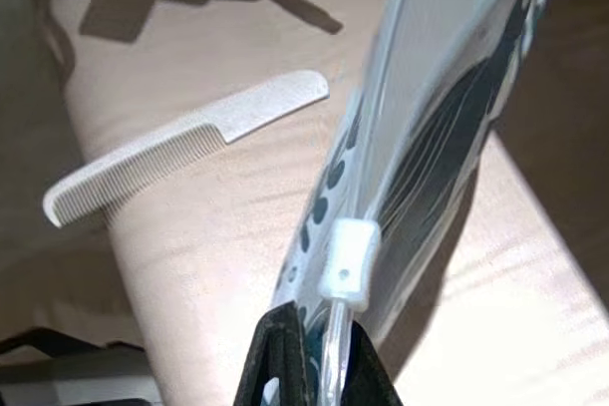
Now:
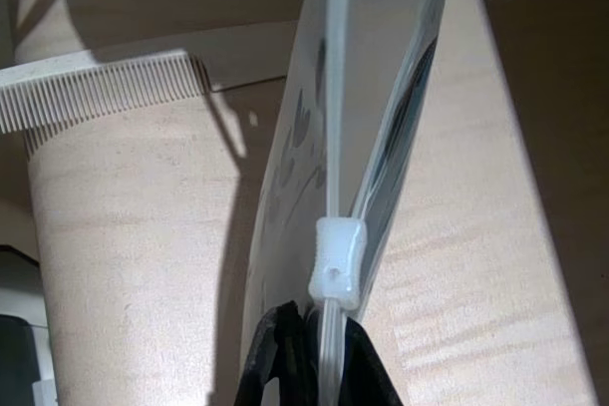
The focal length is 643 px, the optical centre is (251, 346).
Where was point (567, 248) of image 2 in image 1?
[540, 182]
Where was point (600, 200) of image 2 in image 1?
[560, 136]
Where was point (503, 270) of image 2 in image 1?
[487, 212]
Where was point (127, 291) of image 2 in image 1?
[192, 300]
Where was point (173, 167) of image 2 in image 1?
[209, 204]
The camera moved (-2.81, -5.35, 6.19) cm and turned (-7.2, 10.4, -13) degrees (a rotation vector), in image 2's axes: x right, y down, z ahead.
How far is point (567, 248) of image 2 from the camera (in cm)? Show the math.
Match in image 1: (540, 182)
Lens distortion: small
Without the rotation = (540, 182) rotated by (7.2, -10.4, 13) degrees = (453, 163)
Shift in x = 453 − 567 = -114 px
Pixels from centre = 453 − 251 = 202 px
Depth = (focal length × move right − pixels from centre × move ahead) / shift = (643 × (-2.81) − 202 × 6.19) / (-114) = (-1806.83 − 1250.38) / (-114) = -3057.21 / (-114) = 26.8 cm
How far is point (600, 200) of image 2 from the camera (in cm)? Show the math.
Match in image 1: (560, 136)
Lens distortion: small
Without the rotation = (560, 136) rotated by (7.2, -10.4, 13) degrees = (483, 124)
Shift in x = 483 − 600 = -117 px
Pixels from centre = 483 − 251 = 232 px
Depth = (focal length × move right − pixels from centre × move ahead) / shift = (643 × (-2.81) − 232 × 6.19) / (-117) = (-1806.83 − 1436.08) / (-117) = -3242.91 / (-117) = 27.7 cm
